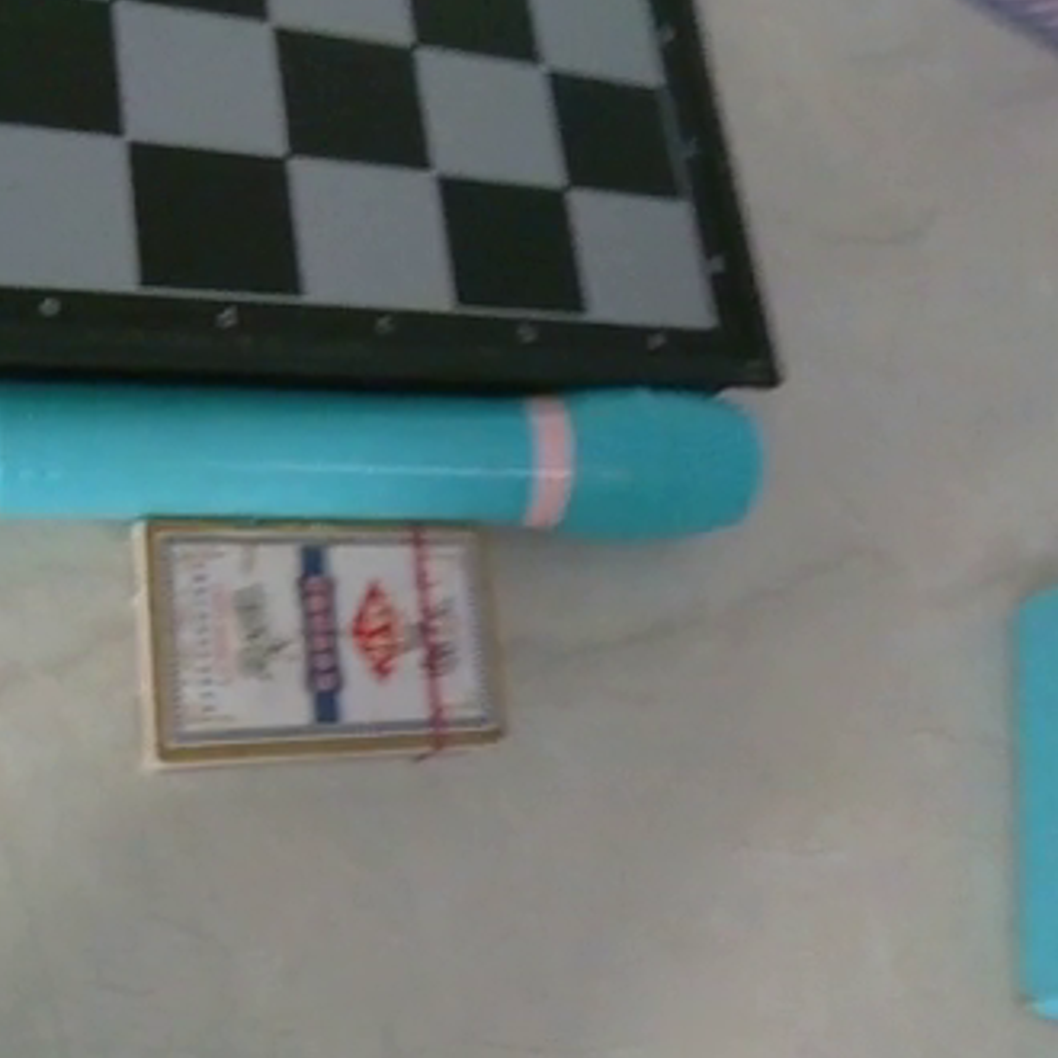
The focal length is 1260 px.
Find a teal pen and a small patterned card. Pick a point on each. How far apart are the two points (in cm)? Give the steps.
Teal pen: at (286, 453), depth ≈ 30.4 cm
Small patterned card: at (319, 646), depth ≈ 30.8 cm
Difference in the image plane ≈ 4.7 cm
Depth difference = 30.8 − 30.4 = 0.4 cm
Distance = √(difference in the image plane² + depth difference²) = √(4.7² + 0.4²) = 4.7 cm
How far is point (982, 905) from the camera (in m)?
0.392
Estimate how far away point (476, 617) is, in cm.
32.8
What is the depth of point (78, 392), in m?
0.288
